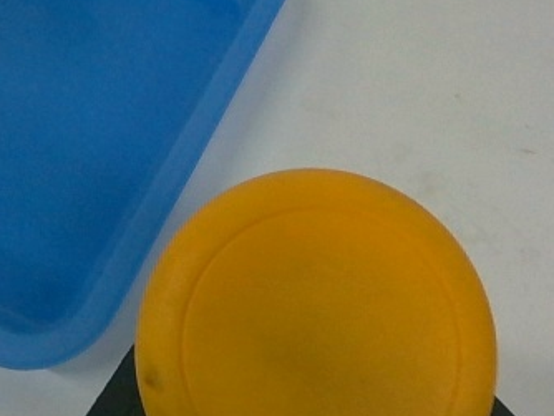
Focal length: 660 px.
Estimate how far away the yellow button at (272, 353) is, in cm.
7.0
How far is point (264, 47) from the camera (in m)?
0.375
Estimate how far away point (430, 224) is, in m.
0.074
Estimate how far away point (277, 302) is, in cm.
7.0
